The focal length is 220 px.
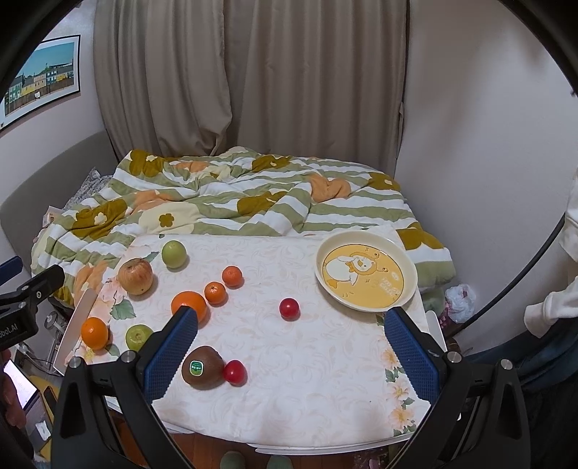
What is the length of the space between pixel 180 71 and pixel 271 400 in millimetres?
1616

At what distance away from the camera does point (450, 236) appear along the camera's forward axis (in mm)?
801

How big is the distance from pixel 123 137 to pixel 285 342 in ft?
5.954

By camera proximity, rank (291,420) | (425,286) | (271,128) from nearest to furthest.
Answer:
1. (291,420)
2. (425,286)
3. (271,128)

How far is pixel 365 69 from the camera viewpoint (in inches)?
39.81

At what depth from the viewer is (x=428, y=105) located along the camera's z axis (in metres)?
0.821

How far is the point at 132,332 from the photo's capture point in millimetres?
252

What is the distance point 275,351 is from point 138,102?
1711 mm

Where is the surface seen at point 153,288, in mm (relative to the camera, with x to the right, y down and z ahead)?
(-266, 82, 368)

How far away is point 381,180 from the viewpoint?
111.8 centimetres

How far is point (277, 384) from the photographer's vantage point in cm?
26.0

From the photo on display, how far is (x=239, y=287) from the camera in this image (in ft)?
1.262

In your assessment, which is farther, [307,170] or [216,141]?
[216,141]

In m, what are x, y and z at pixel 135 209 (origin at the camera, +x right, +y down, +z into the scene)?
(-0.730, -0.175, 0.853)

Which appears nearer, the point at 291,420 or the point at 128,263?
the point at 291,420

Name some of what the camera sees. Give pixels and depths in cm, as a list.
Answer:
- tabletop (307, 397): 24.6 cm

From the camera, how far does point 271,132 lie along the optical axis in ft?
4.538

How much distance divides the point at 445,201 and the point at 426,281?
51.8 cm
